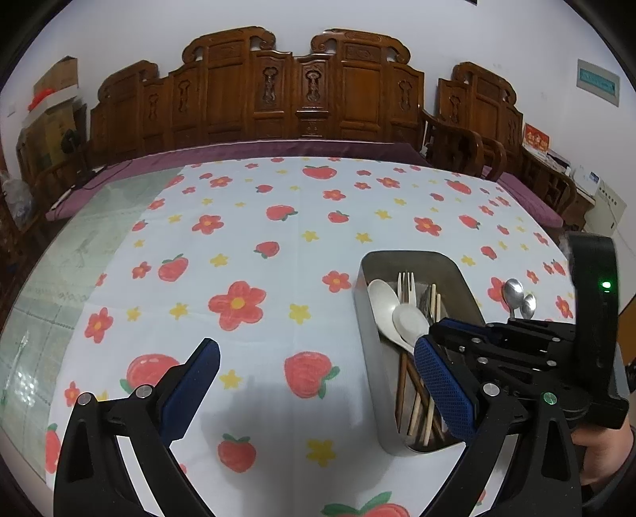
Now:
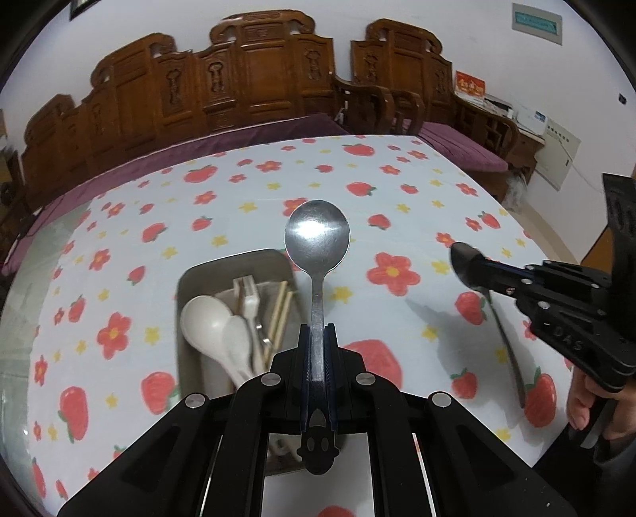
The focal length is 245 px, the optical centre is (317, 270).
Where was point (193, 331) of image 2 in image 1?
[377, 311]
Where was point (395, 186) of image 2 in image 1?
[493, 225]
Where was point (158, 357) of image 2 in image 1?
[307, 336]
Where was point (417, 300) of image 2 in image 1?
hidden
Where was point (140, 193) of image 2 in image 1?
[251, 173]
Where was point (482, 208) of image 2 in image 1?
[553, 256]
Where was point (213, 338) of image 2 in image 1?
[390, 321]
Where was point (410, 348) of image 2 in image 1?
hidden
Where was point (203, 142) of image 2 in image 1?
[294, 145]
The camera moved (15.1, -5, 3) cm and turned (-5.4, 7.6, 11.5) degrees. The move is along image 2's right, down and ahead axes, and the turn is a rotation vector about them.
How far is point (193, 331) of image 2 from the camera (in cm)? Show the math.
In image 1: (377, 311)
Lens distortion: too large to triangulate
Depth ~ 21.2 cm
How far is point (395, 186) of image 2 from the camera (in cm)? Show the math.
In image 1: (493, 225)
Lens distortion: too large to triangulate
Depth ~ 44.2 cm
